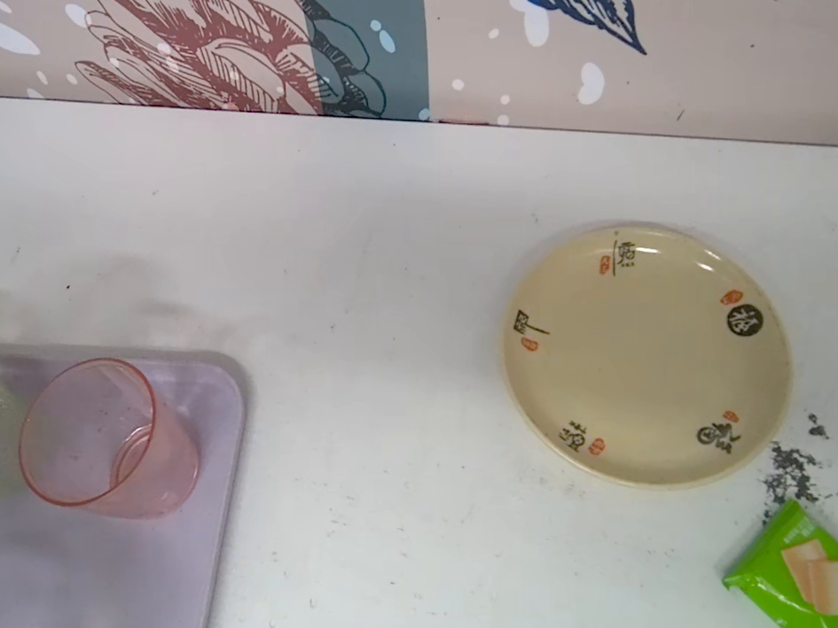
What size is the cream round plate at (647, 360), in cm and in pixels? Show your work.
Physical size ≈ 14.8 cm
Edge pixels: (592, 470), (704, 245)
Size in the image = √((704 − 592)² + (470 − 245)²) = 251 px
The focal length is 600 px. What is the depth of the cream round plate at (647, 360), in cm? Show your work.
Depth = focal length × physical size / size in the image = 600 × 14.8 / 251 = 35.4 cm
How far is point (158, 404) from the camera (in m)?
0.298
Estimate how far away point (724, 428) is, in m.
0.321
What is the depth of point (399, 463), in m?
0.349
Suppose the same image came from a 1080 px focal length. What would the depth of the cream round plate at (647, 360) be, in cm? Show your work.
Depth = focal length × physical size / size in the image = 1080 × 14.8 / 251 = 63.7 cm
